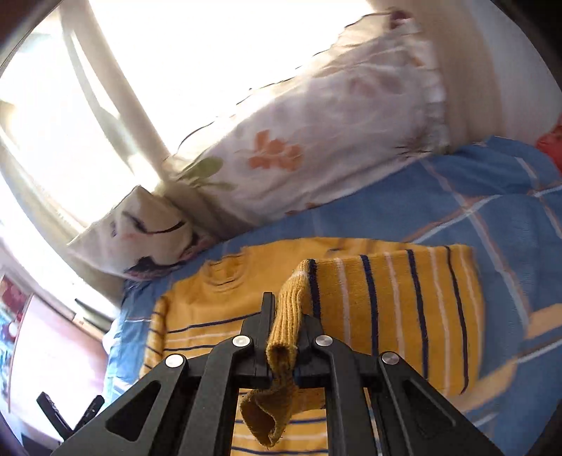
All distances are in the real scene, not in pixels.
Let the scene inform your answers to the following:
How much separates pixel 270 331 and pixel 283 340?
11 mm

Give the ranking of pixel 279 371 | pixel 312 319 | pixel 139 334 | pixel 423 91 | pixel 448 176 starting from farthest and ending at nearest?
1. pixel 139 334
2. pixel 448 176
3. pixel 423 91
4. pixel 312 319
5. pixel 279 371

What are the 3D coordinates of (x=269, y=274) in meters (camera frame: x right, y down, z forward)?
(-0.014, 0.052, 0.331)

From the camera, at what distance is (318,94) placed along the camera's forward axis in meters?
0.242

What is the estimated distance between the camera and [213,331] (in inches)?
12.34

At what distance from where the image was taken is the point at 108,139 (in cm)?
29.5

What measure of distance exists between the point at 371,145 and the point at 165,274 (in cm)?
56.1

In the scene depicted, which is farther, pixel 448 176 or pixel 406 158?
pixel 406 158

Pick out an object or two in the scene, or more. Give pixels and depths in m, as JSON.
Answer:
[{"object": "floral pillow", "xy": [316, 147], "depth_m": 0.294}]

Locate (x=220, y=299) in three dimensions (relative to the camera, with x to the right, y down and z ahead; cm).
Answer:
(-9.9, 10.1, 35.2)

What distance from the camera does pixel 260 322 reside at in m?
0.091

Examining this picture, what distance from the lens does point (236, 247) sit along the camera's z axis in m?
0.454

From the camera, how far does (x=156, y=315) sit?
1.383 feet

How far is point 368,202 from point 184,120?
1.137ft

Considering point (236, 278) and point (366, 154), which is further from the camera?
point (236, 278)

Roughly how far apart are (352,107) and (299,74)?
0.318 feet

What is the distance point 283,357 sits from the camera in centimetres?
7.4

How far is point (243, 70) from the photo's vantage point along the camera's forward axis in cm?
26.0
